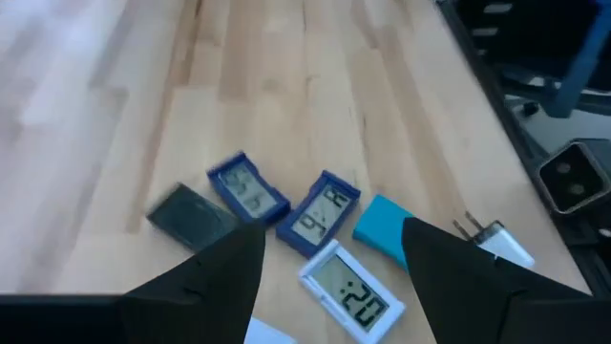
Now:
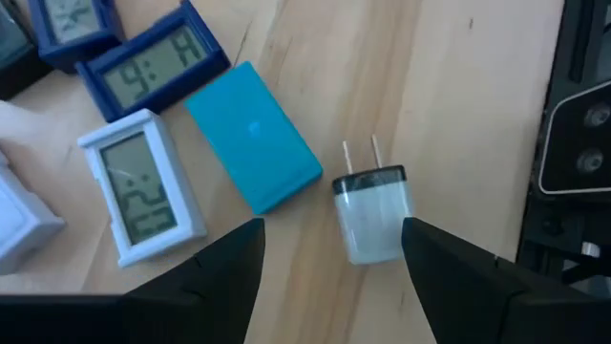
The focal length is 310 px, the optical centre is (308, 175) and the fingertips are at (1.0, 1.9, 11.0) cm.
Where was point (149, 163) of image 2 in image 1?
[349, 273]
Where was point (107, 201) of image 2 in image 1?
[336, 308]
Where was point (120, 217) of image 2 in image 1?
[350, 315]
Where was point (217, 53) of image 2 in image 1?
[357, 195]
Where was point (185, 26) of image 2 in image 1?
[328, 185]
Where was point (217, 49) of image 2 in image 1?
[356, 192]
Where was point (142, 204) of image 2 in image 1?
[357, 301]
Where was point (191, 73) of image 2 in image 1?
[345, 211]
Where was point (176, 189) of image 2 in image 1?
[376, 282]
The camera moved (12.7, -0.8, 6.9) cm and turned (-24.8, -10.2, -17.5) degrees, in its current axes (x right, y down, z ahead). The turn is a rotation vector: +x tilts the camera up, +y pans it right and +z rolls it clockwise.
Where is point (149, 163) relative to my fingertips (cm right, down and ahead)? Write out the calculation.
Same point in image 1: (349, 273)
Lens distortion: small
Corrected for the turn = (349, 273) rotated by (24.8, 10.2, 17.5) degrees = (393, 154)
Disparity in x = 393 - 149 = 244 px
Pixels from centre = 393 - 308 = 85 px
Depth = (focal length * move right - pixels from centre * move ahead) / disparity = (310 * 12.7 - 85 * 6.9) / 244 = (3937 - 586.5) / 244 = 3350.5 / 244 = 13.7 cm
Right of the camera = (x - centre x) * depth / focal length = (149 - 308) * 13.7 / 310 = -7.0 cm
Down from the camera = (y - centre y) * depth / focal length = (163 - 175) * 13.7 / 310 = -0.5 cm
Offset = (right, down, depth) - fingertips = (-7.0, -0.5, 13.7) - (1.0, 1.9, 11.0) = (-8.0, -2.4, 2.7) cm
If I closed now, would that point be between the fingertips? no
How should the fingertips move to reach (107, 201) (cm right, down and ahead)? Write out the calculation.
Same point in image 1: (336, 308)
Lens distortion: small
Corrected for the turn = (336, 308) rotated by (24.8, 10.2, 17.5) degrees = (369, 180)
Disparity in x = 369 - 107 = 262 px
Pixels from centre = 369 - 308 = 61 px
Depth = (focal length * move right - pixels from centre * move ahead) / disparity = (310 * 12.7 - 61 * 6.9) / 262 = (3937 - 420.9) / 262 = 3516.1 / 262 = 13.4 cm
Right of the camera = (x - centre x) * depth / focal length = (107 - 308) * 13.4 / 310 = -8.7 cm
Down from the camera = (y - centre y) * depth / focal length = (201 - 175) * 13.4 / 310 = 1.1 cm
Offset = (right, down, depth) - fingertips = (-8.7, 1.1, 13.4) - (1.0, 1.9, 11.0) = (-9.7, -0.8, 2.4) cm
If I closed now, would that point be between the fingertips? no
